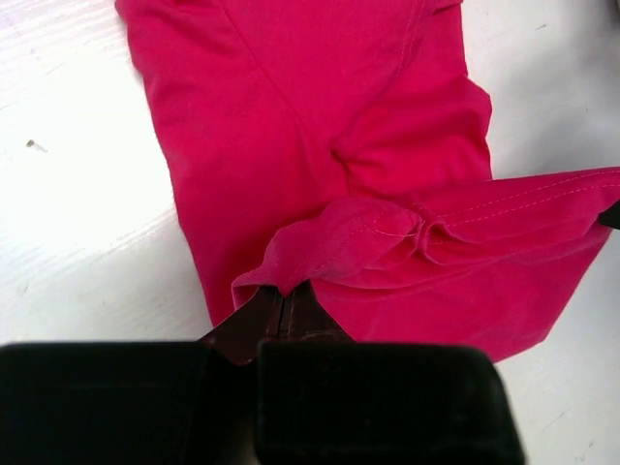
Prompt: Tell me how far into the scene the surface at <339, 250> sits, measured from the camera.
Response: Maybe 16.6 cm.

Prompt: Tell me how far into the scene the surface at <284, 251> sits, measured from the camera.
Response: Maybe 14.9 cm.

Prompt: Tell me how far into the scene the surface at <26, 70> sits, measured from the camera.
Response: Maybe 19.3 cm.

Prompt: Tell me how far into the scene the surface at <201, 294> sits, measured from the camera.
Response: Maybe 23.1 cm.

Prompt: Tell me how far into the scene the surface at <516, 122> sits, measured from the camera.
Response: Maybe 28.7 cm.

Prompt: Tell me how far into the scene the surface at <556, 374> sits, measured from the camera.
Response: Maybe 32.6 cm.

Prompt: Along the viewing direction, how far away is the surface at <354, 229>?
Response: 17.2 cm.

